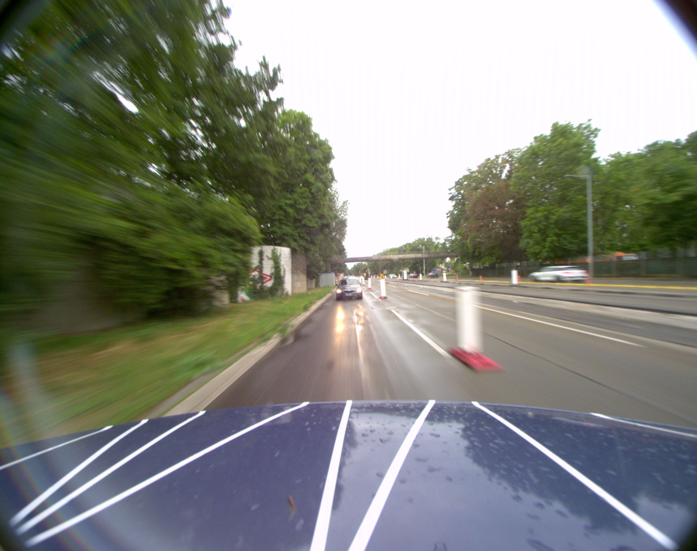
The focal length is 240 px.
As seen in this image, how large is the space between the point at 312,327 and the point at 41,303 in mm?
5737

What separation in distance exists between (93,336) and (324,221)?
61.5 ft

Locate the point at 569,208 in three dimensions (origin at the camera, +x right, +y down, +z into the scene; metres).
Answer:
(25.89, -8.25, 28.85)

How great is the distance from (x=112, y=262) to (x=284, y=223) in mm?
15643

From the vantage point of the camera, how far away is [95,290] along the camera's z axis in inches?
248

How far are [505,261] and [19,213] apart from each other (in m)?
53.5

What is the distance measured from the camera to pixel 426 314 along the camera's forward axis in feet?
31.3

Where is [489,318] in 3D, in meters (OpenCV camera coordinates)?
(4.66, 1.34, 8.20)

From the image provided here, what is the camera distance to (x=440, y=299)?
1398 cm

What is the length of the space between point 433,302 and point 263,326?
9128mm

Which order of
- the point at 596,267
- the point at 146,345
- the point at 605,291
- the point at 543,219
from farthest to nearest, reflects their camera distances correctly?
the point at 543,219, the point at 596,267, the point at 605,291, the point at 146,345

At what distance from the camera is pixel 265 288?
19056mm

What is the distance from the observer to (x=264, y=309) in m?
11.3

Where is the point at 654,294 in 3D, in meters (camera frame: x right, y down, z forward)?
(14.39, 0.78, 11.57)

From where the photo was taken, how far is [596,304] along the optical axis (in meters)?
9.54

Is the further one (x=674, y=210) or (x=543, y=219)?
(x=543, y=219)

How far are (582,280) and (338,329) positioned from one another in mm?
21603

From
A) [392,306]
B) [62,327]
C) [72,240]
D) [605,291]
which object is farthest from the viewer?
[605,291]

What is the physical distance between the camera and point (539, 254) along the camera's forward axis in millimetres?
31320

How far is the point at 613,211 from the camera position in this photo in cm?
3169

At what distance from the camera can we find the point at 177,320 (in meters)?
9.19

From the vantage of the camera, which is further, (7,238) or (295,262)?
(295,262)
